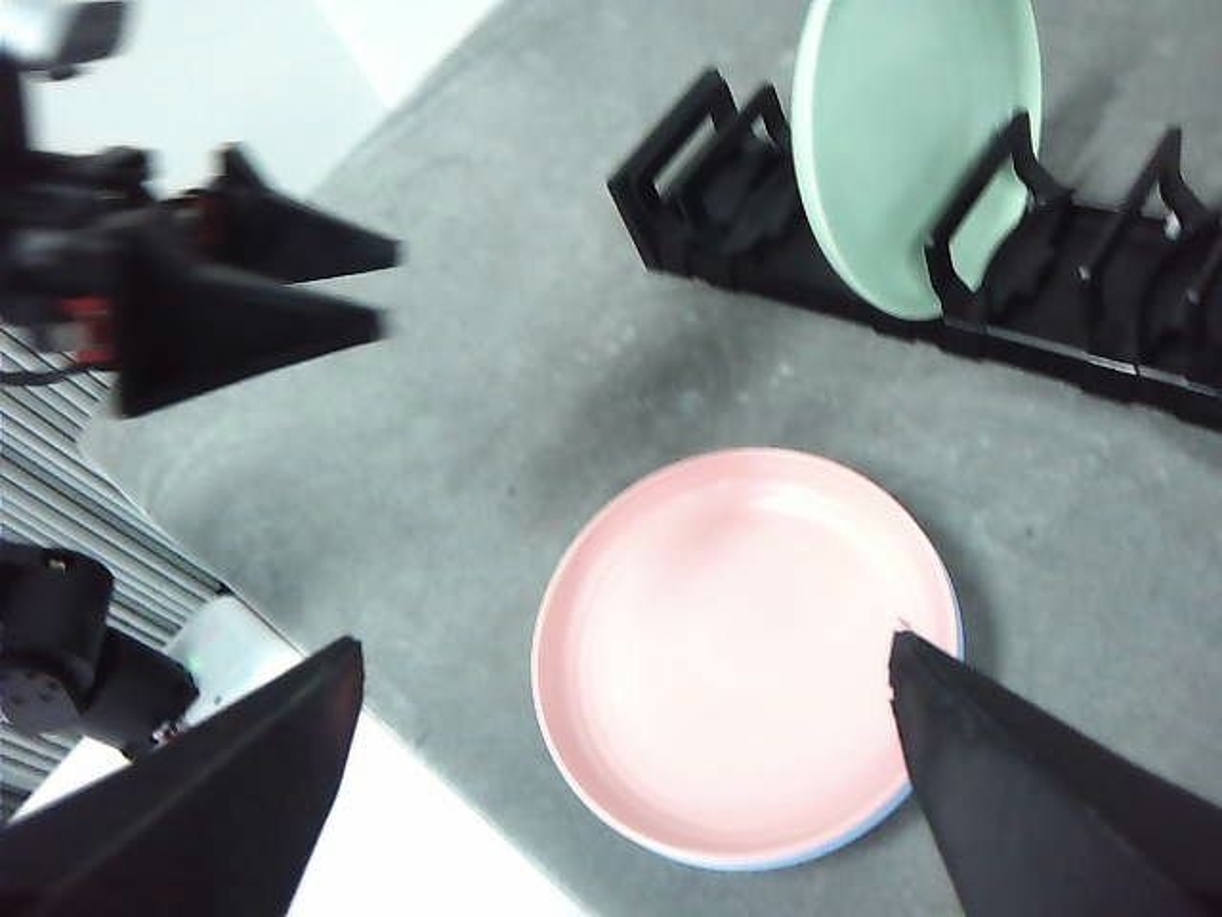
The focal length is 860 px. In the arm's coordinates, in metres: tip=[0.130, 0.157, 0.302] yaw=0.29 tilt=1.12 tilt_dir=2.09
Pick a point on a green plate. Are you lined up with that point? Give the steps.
Green plate: at (905, 85)
Going straight down, the gripper lands: below the picture
Gap right in the picture ~ 0.084 m
Gap up in the picture ~ 0.380 m
Picture right, in the arm's axes = (cos(yaw), sin(yaw)) = (cos(0.29), sin(0.29)) = (0.958, 0.286)
Picture up, in the arm's axes = (-sin(yaw), cos(yaw)) = (-0.286, 0.958)
Move = gap right * picture right + gap up * picture up = 0.084 * (0.958, 0.286) + 0.380 * (-0.286, 0.958) = (-0.028, 0.388) m
Goal = tip + move = (0.130, 0.157) + (-0.028, 0.388) = (0.102, 0.545) m
Distance to move = sqrt((-0.028)**2 + 0.388**2) = 0.389 m
Lined up (within 0.02 m)? 0.389 >= 0.02, so no
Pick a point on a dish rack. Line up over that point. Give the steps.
Dish rack: at (1096, 297)
Going straight down, the gripper lands: below the picture
Gap right in the picture ~ 0.137 m
Gap up in the picture ~ 0.265 m
Picture right, in the arm's axes = (cos(yaw), sin(yaw)) = (cos(0.29), sin(0.29)) = (0.958, 0.286)
Picture up, in the arm's axes = (-sin(yaw), cos(yaw)) = (-0.286, 0.958)
Move = gap right * picture right + gap up * picture up = 0.137 * (0.958, 0.286) + 0.265 * (-0.286, 0.958) = (0.055, 0.293) m
Goal = tip + move = (0.130, 0.157) + (0.055, 0.293) = (0.185, 0.450) m
Distance to move = sqrt(0.055**2 + 0.293**2) = 0.298 m
Lined up already (within 0.02 m)? 0.298 >= 0.02, so no
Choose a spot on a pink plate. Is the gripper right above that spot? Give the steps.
Pink plate: at (722, 612)
Going straight down, the gripper lands: below the picture
Gap right in the picture ~ -0.070 m
Gap up in the picture ~ 0.166 m
Picture right, in the arm's axes = (cos(yaw), sin(yaw)) = (cos(0.29), sin(0.29)) = (0.958, 0.286)
Picture up, in the arm's axes = (-sin(yaw), cos(yaw)) = (-0.286, 0.958)
Move = gap right * picture right + gap up * picture up = -0.070 * (0.958, 0.286) + 0.166 * (-0.286, 0.958) = (-0.115, 0.139) m
Goal = tip + move = (0.130, 0.157) + (-0.115, 0.139) = (0.015, 0.296) m
Distance to move = sqrt((-0.115)**2 + 0.139**2) = 0.180 m
Lined up (within 0.02 m)? 0.180 >= 0.02, so no
